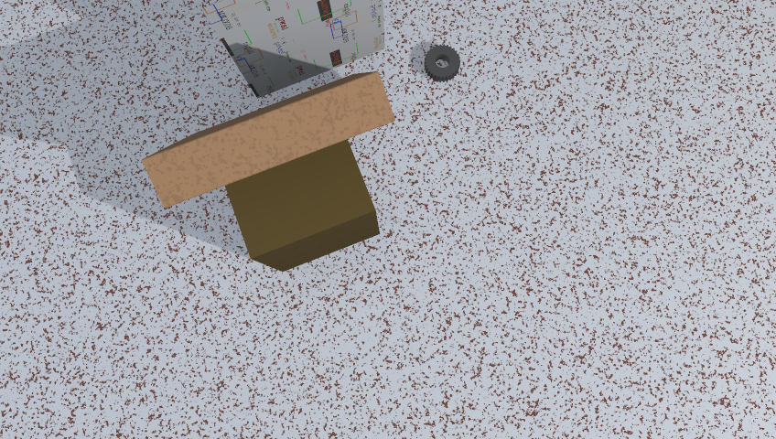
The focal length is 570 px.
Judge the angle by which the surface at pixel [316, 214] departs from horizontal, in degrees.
0°
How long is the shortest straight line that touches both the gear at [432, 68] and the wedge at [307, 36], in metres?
0.029 metres
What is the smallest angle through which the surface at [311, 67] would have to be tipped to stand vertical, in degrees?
0°
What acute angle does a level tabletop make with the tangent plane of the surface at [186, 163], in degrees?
25°
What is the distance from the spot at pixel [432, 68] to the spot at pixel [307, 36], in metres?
0.091 metres
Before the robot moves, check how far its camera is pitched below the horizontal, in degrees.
80°
